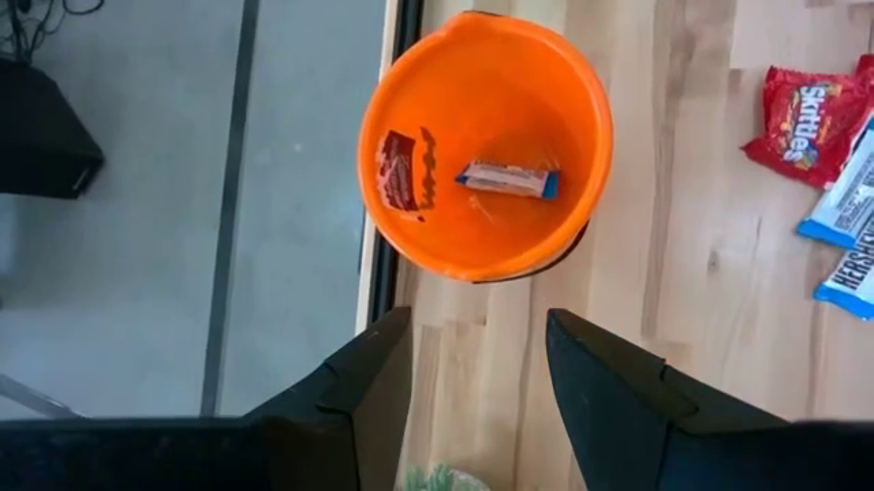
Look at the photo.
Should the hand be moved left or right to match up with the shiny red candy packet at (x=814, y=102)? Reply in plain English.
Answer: Compared with the jaws, the shiny red candy packet at (x=814, y=102) is off to the right.
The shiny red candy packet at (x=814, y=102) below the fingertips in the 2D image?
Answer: No.
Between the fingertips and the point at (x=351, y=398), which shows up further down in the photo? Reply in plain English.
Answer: The point at (x=351, y=398) is further down in the photo.
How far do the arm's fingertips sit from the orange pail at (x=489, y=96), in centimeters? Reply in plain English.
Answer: Distance from the claw tips to the orange pail at (x=489, y=96) is estimated at 28.3 centimeters.
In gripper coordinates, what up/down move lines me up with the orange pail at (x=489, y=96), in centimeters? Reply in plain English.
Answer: The up/down offset of the orange pail at (x=489, y=96) from the tool axis, in gripper coordinates, is 5.0 centimeters up.
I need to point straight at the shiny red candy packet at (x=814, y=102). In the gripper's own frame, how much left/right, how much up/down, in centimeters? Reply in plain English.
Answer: To center the shiny red candy packet at (x=814, y=102) on the tool axis, the gripper moves 25.7 centimeters right and 4.7 centimeters up.
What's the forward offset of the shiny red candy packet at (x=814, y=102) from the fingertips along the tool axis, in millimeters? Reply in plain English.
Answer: The along-axis distance from the fingertips to the shiny red candy packet at (x=814, y=102) works out to 236 millimeters.
